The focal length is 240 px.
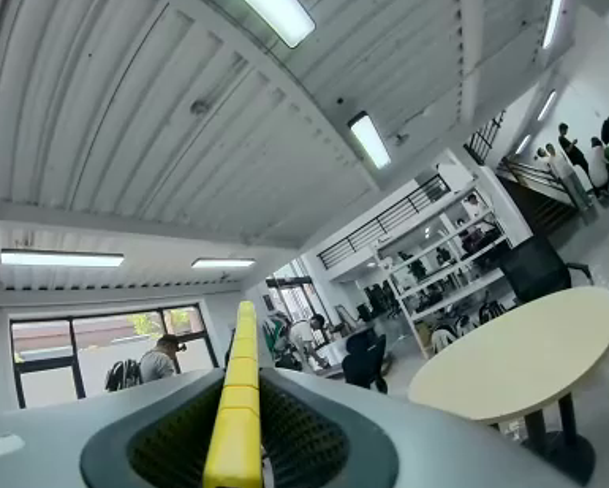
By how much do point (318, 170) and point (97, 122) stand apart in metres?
2.54

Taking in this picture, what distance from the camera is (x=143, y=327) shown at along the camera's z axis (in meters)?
3.45

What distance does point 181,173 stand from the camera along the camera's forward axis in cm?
195.2

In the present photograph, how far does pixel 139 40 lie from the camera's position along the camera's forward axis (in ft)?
2.94

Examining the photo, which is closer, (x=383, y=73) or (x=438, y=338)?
(x=383, y=73)

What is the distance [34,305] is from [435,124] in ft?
21.32

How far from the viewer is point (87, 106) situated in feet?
3.24

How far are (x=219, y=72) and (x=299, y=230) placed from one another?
11.369 ft

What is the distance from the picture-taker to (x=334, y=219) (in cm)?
481.9

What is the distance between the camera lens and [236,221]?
3207 millimetres

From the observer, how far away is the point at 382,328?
7.69 m

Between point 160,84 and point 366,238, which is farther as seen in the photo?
point 366,238

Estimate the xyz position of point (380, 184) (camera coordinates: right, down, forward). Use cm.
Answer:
(141.3, -107.9, 442.0)

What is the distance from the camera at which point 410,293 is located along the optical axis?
11.982ft

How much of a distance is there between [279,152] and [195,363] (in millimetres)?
4056

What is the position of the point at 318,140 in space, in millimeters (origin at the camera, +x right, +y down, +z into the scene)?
(186, -1139, 2575)

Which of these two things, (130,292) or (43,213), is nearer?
(43,213)
